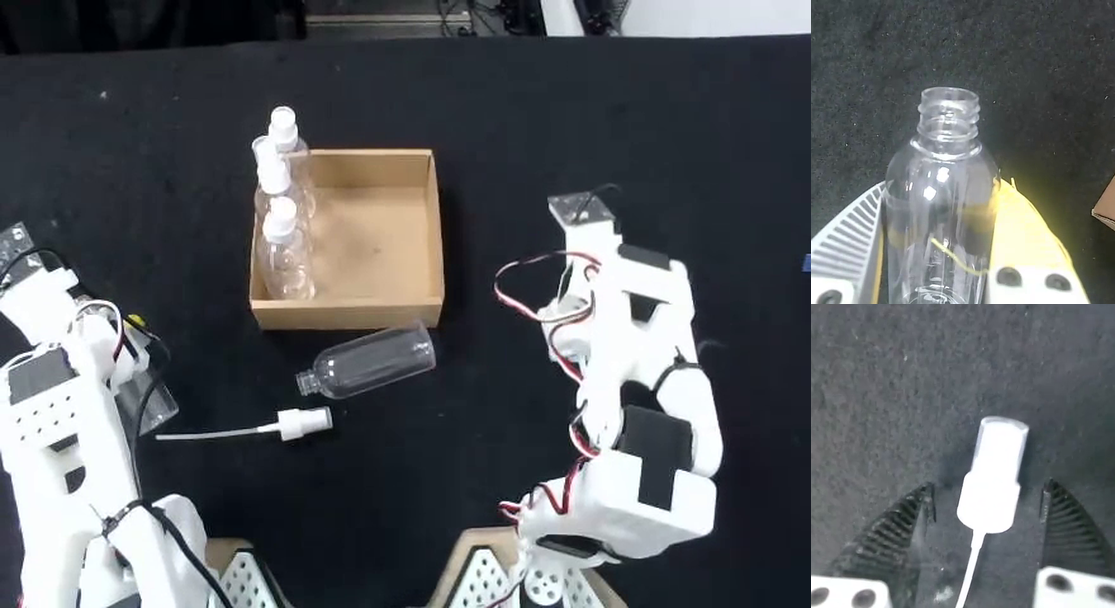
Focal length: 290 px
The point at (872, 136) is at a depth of 16.8 cm.
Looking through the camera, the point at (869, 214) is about 10.3 cm away.
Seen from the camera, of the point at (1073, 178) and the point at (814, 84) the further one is the point at (1073, 178).
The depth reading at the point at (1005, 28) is 18.1 cm.
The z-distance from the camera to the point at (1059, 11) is 18.8 cm.
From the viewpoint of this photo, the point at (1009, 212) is 10.9 cm away.
